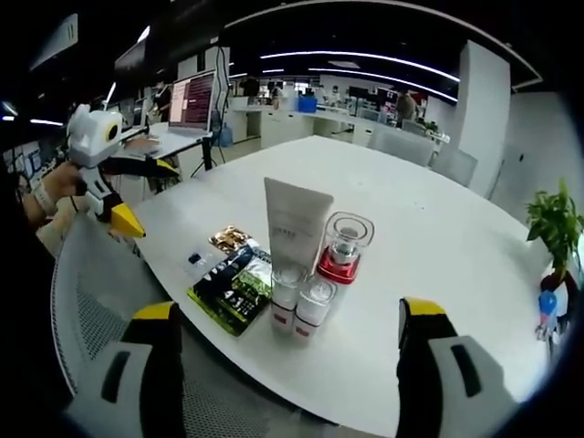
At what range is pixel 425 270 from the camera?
0.30 metres

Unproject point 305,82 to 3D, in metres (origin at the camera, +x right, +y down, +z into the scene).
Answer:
(0.428, -3.873, 4.471)

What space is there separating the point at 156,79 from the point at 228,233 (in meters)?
5.00

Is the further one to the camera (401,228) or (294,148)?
(294,148)

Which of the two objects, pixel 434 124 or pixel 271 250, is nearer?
pixel 271 250

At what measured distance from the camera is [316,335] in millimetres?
218

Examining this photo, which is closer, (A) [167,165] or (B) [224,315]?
(B) [224,315]

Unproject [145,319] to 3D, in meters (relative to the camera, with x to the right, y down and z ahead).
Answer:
(-0.074, 0.052, 0.067)

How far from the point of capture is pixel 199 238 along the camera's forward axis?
359 millimetres

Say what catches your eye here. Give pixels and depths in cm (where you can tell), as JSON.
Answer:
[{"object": "potted plant", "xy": [553, 228]}, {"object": "white table", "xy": [438, 274], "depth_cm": 29.4}, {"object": "white squeeze tube", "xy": [296, 224], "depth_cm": 16.1}]

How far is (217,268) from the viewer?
299mm

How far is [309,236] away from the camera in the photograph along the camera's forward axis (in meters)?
0.16

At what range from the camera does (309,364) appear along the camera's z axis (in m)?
0.18

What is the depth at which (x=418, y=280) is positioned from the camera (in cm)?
28.7

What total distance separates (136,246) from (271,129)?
2884 mm

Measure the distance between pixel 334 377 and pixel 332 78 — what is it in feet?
19.47

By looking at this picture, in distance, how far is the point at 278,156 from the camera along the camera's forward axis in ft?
2.53

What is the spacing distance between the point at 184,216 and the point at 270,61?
6.07 meters
